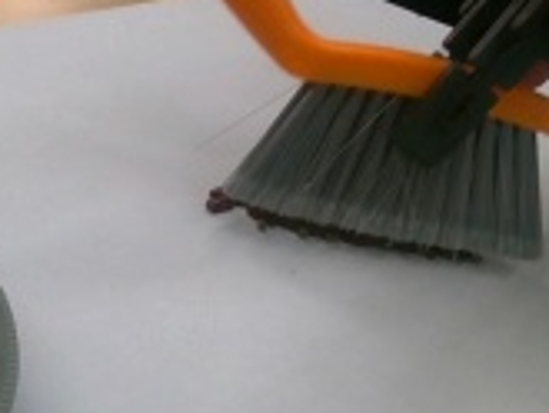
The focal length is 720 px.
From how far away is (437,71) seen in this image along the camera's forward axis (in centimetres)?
29.5

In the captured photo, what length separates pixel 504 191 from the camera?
310mm

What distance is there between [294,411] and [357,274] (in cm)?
8.8

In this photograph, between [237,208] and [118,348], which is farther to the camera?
[237,208]

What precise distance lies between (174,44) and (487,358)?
32.1cm

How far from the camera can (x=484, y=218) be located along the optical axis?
312 millimetres

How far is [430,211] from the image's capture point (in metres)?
0.31

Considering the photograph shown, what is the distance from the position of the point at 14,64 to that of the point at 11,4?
5.33 inches

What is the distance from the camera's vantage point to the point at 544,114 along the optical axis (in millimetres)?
304

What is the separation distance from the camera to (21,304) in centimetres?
25.4

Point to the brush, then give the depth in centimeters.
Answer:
(390, 158), 30.8 centimeters

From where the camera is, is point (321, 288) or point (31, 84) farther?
point (31, 84)

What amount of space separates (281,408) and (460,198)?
0.412ft

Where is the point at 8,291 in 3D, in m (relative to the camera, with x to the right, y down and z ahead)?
(-0.098, 0.031, 0.258)

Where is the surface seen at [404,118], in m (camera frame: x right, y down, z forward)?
(0.053, -0.036, 0.300)

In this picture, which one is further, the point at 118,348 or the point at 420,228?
the point at 420,228

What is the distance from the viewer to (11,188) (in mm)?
315

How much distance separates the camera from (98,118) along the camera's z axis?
38.8 centimetres
